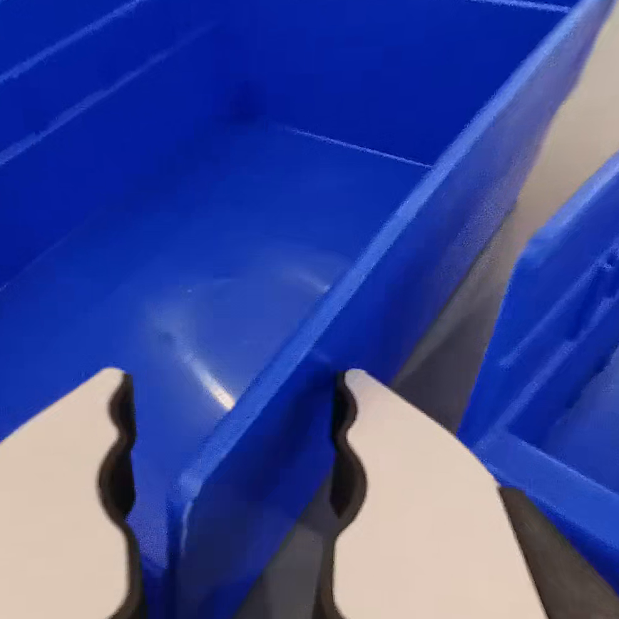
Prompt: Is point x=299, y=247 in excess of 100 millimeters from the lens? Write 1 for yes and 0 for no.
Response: 1

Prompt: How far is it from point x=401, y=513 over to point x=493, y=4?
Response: Estimated: 256 millimeters.

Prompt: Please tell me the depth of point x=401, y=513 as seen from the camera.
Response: Its depth is about 85 millimeters.

